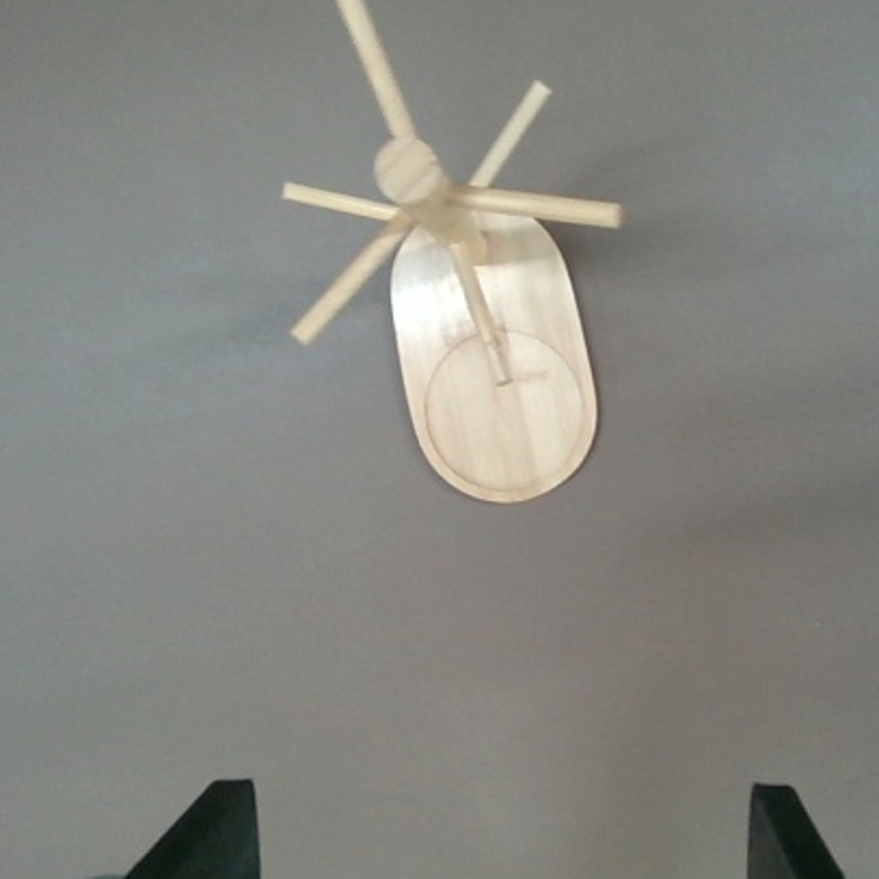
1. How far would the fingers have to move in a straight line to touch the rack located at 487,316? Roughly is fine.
approx. 0.39 metres
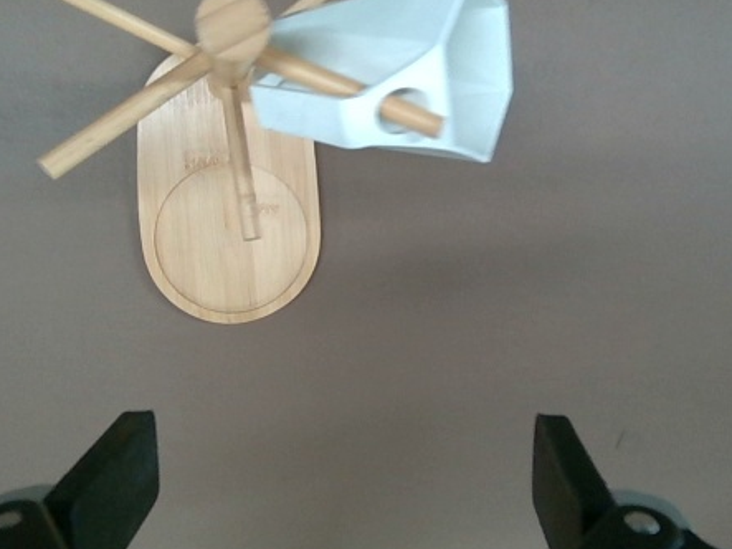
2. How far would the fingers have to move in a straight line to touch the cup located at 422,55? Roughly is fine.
approx. 0.15 metres
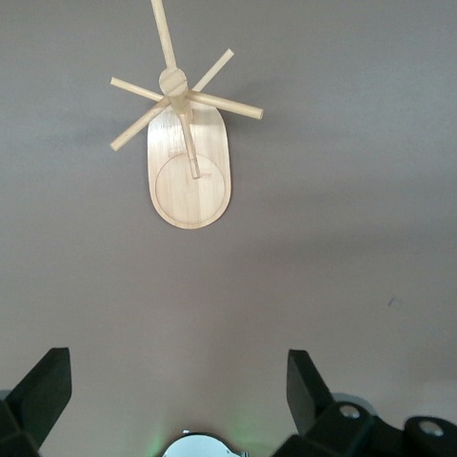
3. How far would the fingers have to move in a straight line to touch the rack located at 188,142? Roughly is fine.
approx. 0.37 metres
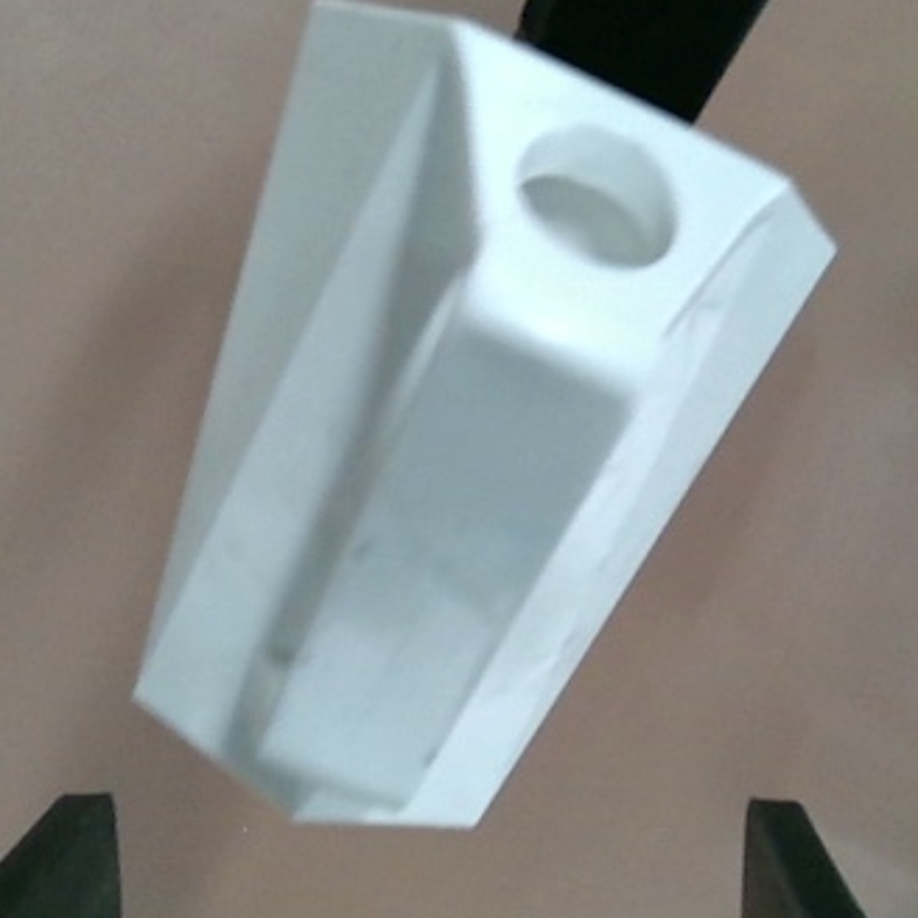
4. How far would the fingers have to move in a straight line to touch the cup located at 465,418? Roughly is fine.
approx. 0.07 metres
